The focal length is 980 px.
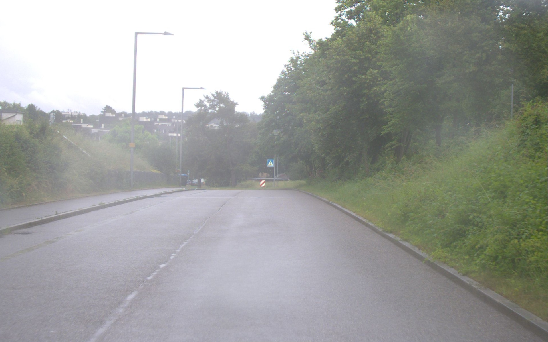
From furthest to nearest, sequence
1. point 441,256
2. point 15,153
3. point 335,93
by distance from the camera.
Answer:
point 335,93
point 15,153
point 441,256

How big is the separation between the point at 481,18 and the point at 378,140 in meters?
19.4

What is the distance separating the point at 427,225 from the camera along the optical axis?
1724 centimetres

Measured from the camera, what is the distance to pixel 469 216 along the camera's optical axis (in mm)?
14342

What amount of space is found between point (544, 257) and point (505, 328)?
82.1 inches

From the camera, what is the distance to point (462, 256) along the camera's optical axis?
13.4 meters

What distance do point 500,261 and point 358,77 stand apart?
118 ft

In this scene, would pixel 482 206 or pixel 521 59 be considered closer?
pixel 482 206

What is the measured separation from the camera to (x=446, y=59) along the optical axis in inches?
1423

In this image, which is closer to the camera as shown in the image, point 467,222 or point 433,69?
point 467,222

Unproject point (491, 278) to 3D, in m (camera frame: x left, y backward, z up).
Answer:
(-2.51, -11.20, -1.26)

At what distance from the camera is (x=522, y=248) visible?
1103cm

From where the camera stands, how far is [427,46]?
3574cm

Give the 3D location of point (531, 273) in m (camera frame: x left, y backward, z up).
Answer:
(-2.86, -10.80, -1.17)

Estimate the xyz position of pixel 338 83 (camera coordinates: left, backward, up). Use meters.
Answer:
(-3.37, -49.61, 4.23)

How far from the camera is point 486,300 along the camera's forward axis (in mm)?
10568

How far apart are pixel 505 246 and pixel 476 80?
2202cm

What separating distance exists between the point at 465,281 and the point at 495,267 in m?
0.51

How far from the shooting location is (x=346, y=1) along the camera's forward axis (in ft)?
211

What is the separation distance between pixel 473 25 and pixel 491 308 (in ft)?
76.6

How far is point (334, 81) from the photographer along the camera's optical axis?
5795 centimetres

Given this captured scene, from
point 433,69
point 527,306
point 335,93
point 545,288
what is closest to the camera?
point 527,306
